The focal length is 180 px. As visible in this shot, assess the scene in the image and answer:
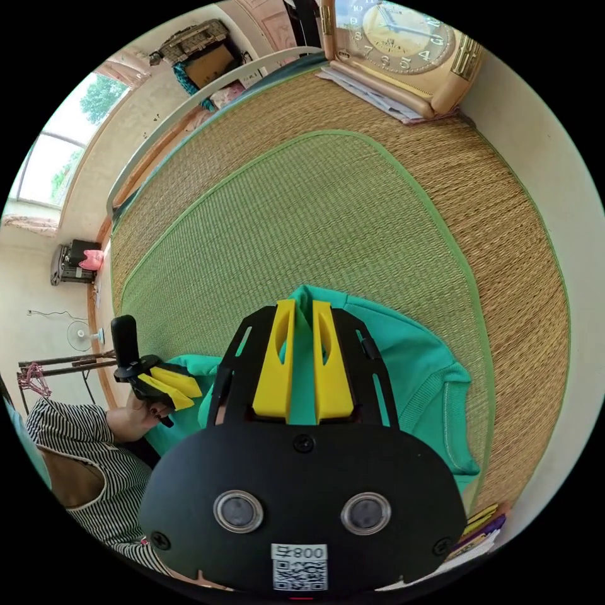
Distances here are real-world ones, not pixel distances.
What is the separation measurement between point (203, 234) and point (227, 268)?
3.62 inches

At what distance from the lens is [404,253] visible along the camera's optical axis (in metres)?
0.184

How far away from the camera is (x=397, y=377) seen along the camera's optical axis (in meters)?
0.178

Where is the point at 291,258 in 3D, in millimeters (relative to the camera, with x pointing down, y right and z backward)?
(-62, -20, -223)

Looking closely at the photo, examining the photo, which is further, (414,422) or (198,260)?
(198,260)

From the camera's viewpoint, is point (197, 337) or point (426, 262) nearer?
point (426, 262)

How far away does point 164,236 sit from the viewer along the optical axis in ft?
0.981

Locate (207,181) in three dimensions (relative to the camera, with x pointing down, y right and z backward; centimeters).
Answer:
(-25.2, -20.0, -27.2)

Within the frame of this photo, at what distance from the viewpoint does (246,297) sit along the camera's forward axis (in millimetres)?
241

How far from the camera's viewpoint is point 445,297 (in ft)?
0.555

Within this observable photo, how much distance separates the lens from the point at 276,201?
22.9 cm

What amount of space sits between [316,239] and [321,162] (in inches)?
5.12

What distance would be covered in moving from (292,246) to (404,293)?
0.149m

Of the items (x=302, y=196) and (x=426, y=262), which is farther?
(x=302, y=196)

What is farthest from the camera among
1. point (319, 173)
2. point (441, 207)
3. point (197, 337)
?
point (197, 337)

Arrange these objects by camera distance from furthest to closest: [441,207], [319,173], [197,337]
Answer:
[197,337] → [319,173] → [441,207]

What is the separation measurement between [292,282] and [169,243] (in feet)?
0.981

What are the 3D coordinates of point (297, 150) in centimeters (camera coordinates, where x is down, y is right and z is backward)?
(-25.3, -1.5, -22.2)

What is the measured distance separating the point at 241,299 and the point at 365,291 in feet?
0.548

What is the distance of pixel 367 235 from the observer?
0.196 m

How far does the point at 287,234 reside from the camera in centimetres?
22.5

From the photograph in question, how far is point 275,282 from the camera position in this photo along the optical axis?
0.229 meters

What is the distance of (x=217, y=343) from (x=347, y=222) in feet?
0.840
